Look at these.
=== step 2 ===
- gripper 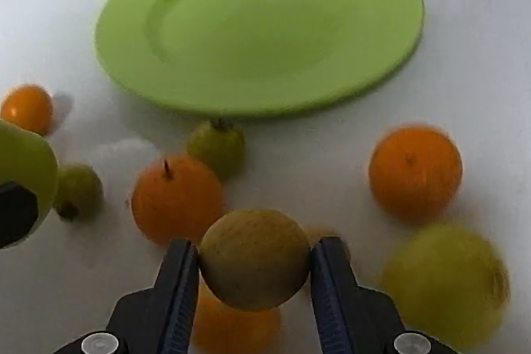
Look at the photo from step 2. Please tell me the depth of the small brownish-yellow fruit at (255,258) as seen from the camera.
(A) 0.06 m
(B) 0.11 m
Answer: (B)
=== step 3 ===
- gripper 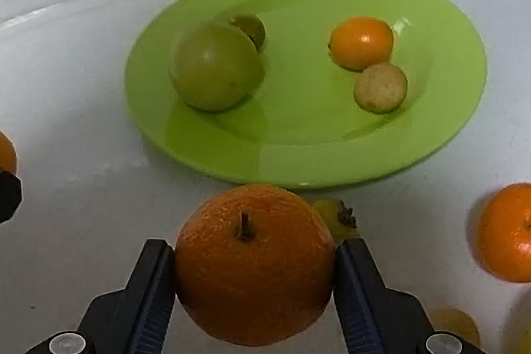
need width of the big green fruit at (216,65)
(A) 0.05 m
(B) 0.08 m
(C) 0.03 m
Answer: (A)
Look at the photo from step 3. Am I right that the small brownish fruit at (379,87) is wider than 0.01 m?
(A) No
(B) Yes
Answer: (B)
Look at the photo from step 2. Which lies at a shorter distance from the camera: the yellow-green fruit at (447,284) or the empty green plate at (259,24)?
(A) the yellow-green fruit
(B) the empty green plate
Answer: (A)
